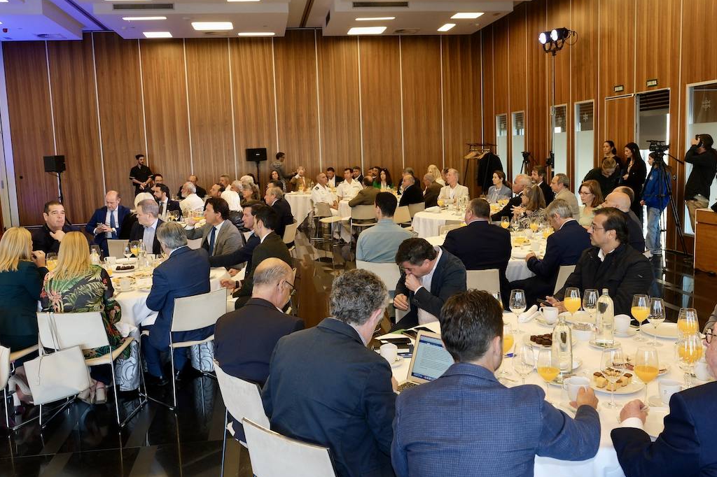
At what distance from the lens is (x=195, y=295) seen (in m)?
4.88

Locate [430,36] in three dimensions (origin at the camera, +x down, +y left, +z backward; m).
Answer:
(-5.37, -1.91, -17.30)

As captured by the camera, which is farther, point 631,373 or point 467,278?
point 467,278

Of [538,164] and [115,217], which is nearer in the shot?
[115,217]

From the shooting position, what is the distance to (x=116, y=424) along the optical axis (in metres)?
4.64

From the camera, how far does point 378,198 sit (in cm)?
660

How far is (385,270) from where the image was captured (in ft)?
19.4

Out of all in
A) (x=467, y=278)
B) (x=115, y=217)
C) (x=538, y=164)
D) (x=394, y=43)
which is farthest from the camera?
(x=394, y=43)

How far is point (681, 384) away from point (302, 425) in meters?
1.53

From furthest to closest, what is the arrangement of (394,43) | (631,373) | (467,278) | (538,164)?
(394,43) > (538,164) > (467,278) > (631,373)

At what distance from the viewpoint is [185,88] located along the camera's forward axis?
661 inches

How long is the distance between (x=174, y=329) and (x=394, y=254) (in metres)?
2.39

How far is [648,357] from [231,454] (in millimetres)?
2667

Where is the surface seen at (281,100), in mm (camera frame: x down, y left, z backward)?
(-3640, 2037, -17134)

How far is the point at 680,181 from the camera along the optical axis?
9814 millimetres

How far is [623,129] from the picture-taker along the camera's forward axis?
11.0 metres

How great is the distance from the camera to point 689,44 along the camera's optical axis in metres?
9.29

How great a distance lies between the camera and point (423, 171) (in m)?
17.7

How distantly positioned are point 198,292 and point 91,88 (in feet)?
43.8

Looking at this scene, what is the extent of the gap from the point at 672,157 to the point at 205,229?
6915 millimetres

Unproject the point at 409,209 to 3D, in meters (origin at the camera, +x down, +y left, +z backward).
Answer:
(-0.50, -0.87, -11.24)

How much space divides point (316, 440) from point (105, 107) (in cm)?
1611
